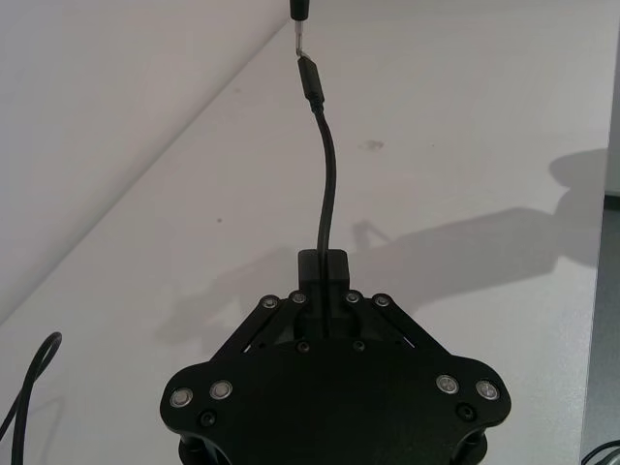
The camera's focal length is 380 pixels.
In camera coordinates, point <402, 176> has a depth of 15.5 in.
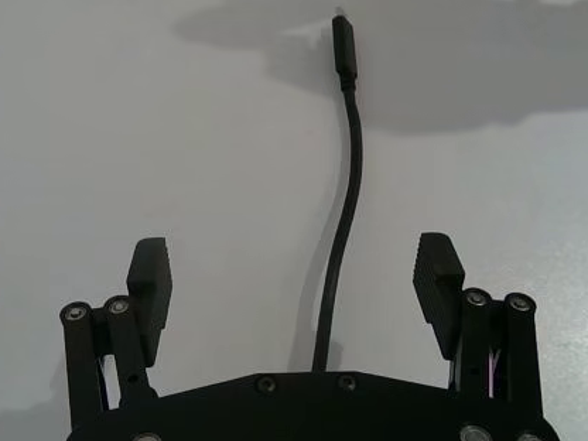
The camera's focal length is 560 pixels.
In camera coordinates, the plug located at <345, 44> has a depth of 11.5 in.
